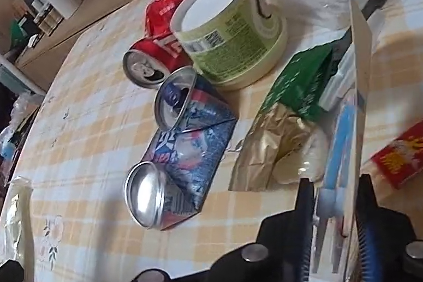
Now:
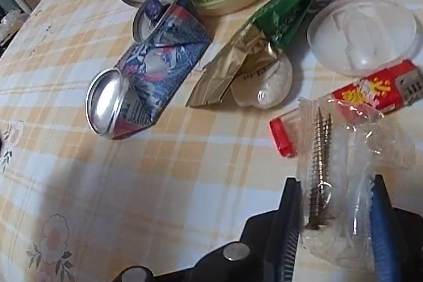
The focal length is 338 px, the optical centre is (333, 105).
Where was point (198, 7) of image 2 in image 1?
[217, 85]
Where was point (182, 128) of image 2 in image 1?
[229, 212]
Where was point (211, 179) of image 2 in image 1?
hidden
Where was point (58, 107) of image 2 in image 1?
[95, 200]
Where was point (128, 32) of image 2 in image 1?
[149, 116]
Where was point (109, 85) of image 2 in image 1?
[146, 179]
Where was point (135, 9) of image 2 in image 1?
[151, 91]
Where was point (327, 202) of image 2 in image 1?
hidden
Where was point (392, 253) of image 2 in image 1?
on the gripper
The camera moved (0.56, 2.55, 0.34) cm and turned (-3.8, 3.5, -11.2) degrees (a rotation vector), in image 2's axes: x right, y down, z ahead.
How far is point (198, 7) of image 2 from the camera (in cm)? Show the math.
Same point in image 1: (217, 85)
Lens distortion: too large to triangulate
Depth by eye ≈ 24.1 cm
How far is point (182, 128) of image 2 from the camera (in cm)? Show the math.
Same point in image 1: (229, 212)
Lens distortion: too large to triangulate
Depth by eye ≈ 19.5 cm
